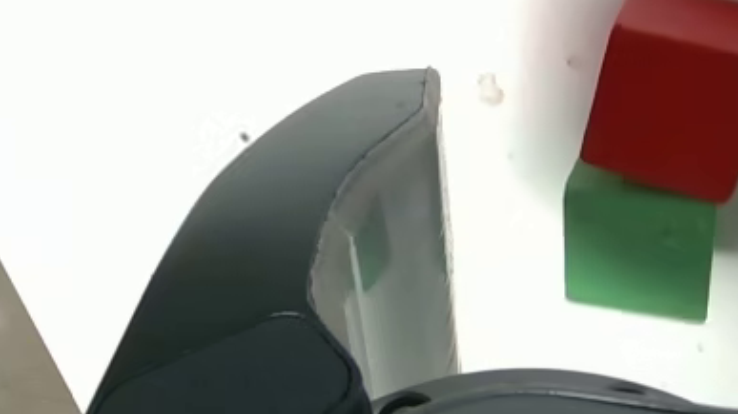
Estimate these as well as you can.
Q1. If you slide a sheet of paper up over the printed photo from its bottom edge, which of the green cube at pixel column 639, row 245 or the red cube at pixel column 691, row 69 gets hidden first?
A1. the green cube

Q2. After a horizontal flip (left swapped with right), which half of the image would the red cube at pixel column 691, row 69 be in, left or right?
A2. left

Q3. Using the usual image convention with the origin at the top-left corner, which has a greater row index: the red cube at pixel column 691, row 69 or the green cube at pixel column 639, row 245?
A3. the green cube

